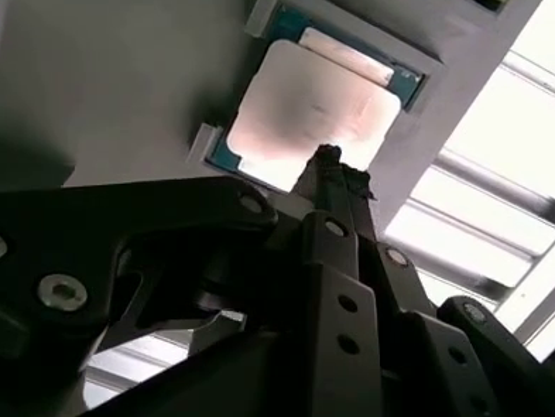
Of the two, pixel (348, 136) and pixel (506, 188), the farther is pixel (506, 188).
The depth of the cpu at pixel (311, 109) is 6.6 inches.
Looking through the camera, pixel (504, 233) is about 8.3 inches away.
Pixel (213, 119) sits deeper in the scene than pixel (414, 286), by 2.6 inches.
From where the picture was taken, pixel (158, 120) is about 7.3 inches away.
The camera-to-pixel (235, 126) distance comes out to 6.7 inches.
